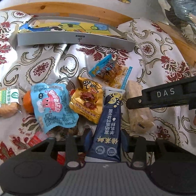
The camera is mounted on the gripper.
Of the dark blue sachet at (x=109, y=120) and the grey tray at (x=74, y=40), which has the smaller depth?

The dark blue sachet.

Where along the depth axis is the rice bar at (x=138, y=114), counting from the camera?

Approx. 16.8cm.

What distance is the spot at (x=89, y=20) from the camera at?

Approx. 43.1cm.

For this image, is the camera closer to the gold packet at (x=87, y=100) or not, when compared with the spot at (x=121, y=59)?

Yes.

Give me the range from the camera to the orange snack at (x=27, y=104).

Approx. 15.0cm.

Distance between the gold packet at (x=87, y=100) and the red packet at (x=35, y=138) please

Approx. 10.8cm.

